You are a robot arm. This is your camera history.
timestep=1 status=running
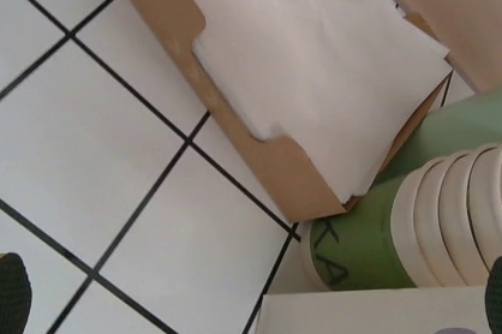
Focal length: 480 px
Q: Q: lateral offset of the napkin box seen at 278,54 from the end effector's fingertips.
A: 1.6 cm right.
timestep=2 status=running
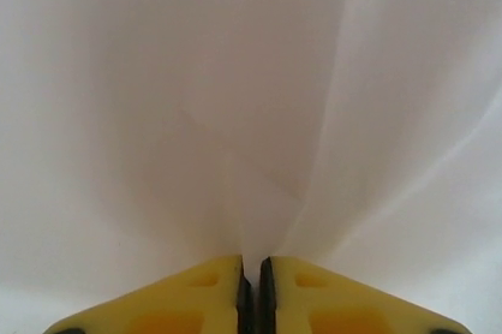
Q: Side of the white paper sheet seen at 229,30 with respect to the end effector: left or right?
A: Left.
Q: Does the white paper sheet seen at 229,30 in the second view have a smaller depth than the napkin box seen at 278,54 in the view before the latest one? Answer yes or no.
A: Yes.
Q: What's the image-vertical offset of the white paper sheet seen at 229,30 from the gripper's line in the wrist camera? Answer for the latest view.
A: 1.3 cm up.
